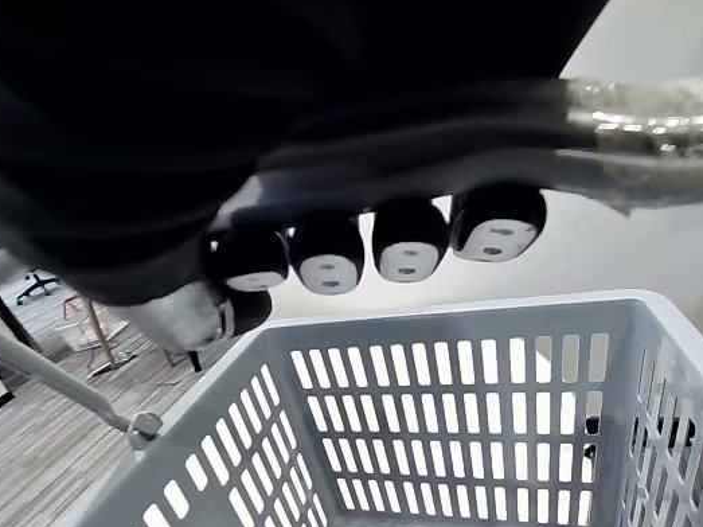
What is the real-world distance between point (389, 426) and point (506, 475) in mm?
88

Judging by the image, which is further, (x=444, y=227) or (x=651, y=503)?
(x=651, y=503)

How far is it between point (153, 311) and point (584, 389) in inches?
10.27

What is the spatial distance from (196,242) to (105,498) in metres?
0.15

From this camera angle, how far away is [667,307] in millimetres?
202

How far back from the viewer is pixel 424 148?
0.235ft

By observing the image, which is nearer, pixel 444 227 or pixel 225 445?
pixel 444 227

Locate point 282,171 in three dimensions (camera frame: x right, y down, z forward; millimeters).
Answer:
(-13, -17, 76)

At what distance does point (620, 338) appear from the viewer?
23.1 cm

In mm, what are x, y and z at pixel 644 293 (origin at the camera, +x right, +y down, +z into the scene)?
(150, 16, 214)

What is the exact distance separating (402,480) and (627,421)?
0.15m

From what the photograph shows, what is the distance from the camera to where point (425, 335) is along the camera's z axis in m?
0.28

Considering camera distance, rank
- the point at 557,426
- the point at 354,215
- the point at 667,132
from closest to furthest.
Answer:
the point at 667,132, the point at 354,215, the point at 557,426

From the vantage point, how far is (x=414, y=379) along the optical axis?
0.28m

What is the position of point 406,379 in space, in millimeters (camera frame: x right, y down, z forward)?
(39, 83, 286)

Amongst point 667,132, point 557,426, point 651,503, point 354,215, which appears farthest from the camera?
point 557,426

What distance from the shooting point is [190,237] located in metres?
0.07

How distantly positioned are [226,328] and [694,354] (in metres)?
0.17

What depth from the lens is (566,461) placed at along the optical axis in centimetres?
28.6

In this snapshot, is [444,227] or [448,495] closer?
[444,227]

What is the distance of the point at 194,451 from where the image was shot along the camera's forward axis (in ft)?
0.70

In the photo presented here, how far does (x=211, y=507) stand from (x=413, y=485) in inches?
6.00

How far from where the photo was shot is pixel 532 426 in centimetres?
27.5
